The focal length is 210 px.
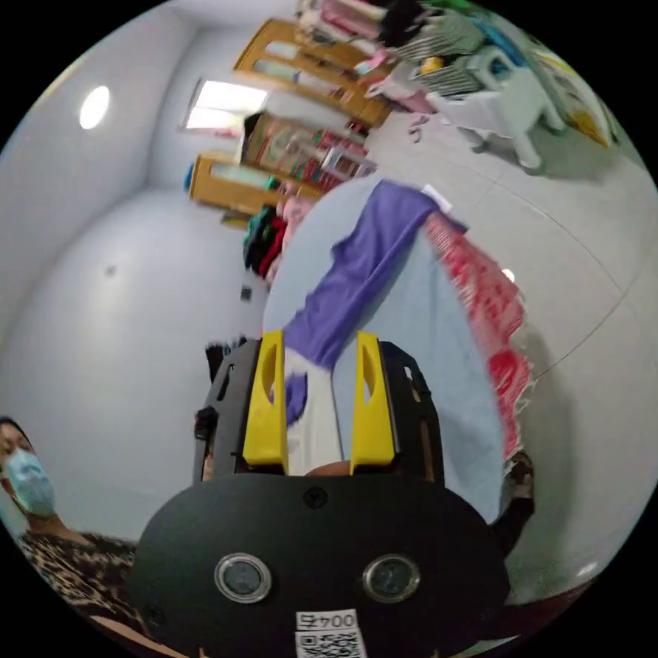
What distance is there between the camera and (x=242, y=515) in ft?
0.116

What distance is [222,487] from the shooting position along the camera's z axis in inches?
1.60

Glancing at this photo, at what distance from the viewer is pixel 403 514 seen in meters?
0.038

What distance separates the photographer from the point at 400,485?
0.146 feet

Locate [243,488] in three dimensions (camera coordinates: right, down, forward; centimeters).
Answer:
(-2.2, 4.2, 4.1)

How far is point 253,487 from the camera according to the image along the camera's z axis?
4.2cm

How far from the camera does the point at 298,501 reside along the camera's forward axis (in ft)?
0.132

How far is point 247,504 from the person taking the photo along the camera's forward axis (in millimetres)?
38

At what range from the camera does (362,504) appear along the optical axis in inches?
1.59

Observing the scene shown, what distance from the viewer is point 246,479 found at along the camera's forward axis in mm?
44
